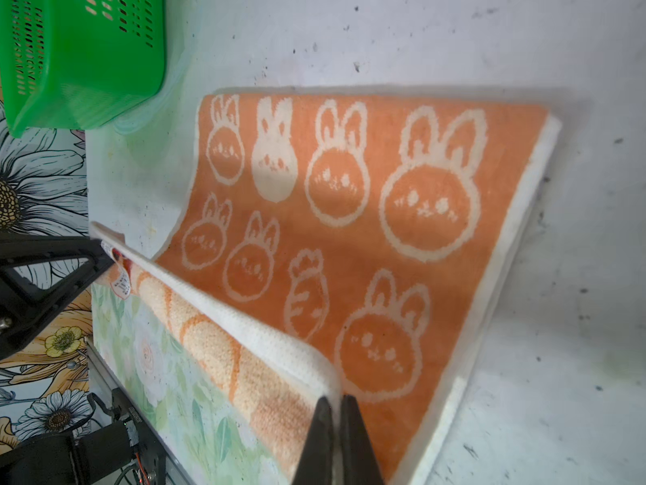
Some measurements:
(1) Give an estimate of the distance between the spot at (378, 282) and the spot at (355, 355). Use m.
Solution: 0.042 meters
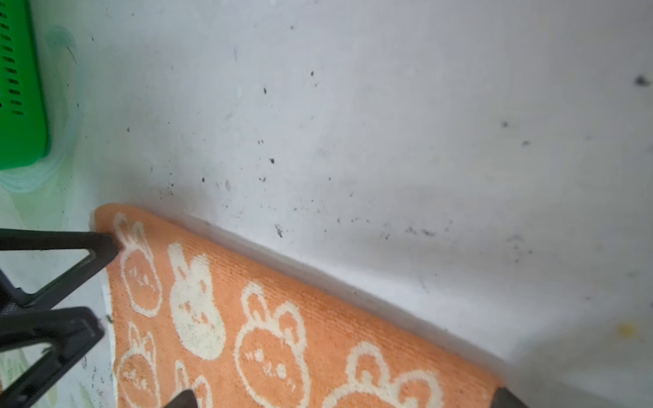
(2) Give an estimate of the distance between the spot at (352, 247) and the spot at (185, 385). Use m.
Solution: 0.153 meters
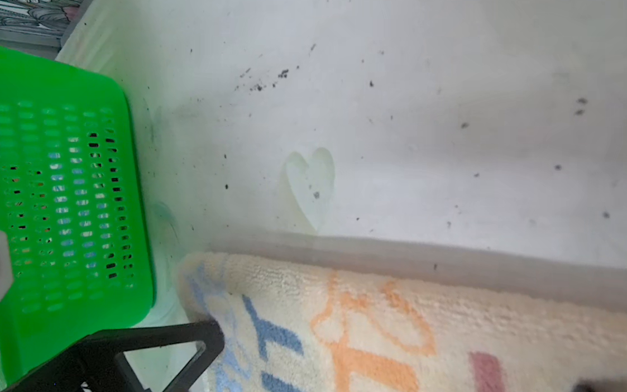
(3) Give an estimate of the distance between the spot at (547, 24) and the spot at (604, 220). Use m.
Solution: 0.047 meters
